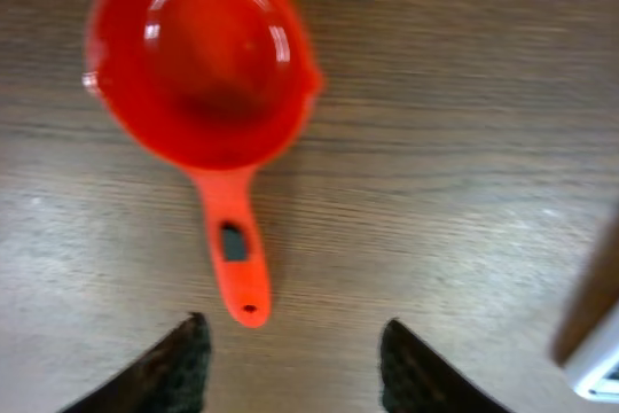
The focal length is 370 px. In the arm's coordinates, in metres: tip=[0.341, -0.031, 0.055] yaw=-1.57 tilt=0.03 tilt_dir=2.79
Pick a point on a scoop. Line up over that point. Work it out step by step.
Scoop: at (203, 76)
Going straight down, the gripper lands at: (301, 215)
Error right in the image ≈ -0.033 m
Error up in the image ≈ 0.055 m
Image right, in the arm's axes = (cos(yaw), sin(yaw)) = (cos(-1.57), sin(-1.57)) = (0.001, -1.000)
Image up, in the arm's axes = (-sin(yaw), cos(yaw)) = (1.000, 0.001)
Move = error right × image right + error up × image up = -0.033 × (0.001, -1.000) + 0.055 × (1.000, 0.001) = (0.055, 0.033) m
Target = tip + move = (0.341, -0.031) + (0.055, 0.033) = (0.396, 0.002) m
Length of the move = √(0.055² + 0.033²) = 0.064 m
Lined up before the move (within 0.02 m)? 0.064 ≥ 0.02, so no
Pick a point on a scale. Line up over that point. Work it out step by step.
Scale: at (616, 368)
Going straight down, the gripper lands at: (301, 215)
Error right in the image ≈ 0.147 m
Error up in the image ≈ -0.069 m
Image right, in the arm's axes = (cos(yaw), sin(yaw)) = (cos(-1.57), sin(-1.57)) = (0.001, -1.000)
Image up, in the arm's axes = (-sin(yaw), cos(yaw)) = (1.000, 0.001)
Move = error right × image right + error up × image up = 0.147 × (0.001, -1.000) + (-0.069) × (1.000, 0.001) = (-0.069, -0.147) m
Target = tip + move = (0.341, -0.031) + (-0.069, -0.147) = (0.272, -0.178) m
Length of the move = √((-0.069)² + (-0.147)²) = 0.162 m
Lined up before the move (within 0.02 m)? 0.162 ≥ 0.02, so no
